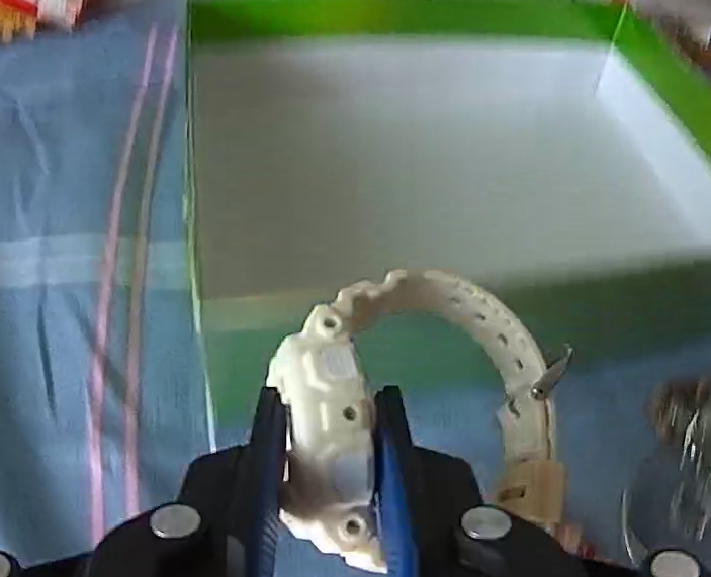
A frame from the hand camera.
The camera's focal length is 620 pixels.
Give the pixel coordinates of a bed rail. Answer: no bed rail visible
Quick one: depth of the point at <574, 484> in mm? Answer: around 229 mm
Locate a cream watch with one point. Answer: <327, 445>
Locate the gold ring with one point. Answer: gold ring not visible
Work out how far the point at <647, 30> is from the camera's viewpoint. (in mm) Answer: around 329 mm
